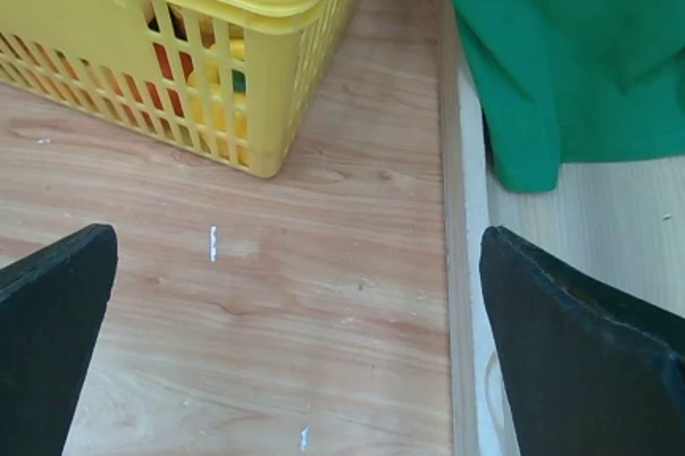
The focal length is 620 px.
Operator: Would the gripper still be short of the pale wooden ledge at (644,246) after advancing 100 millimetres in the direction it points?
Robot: yes
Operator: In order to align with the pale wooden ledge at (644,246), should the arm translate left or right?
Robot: Pretty sure it's right.
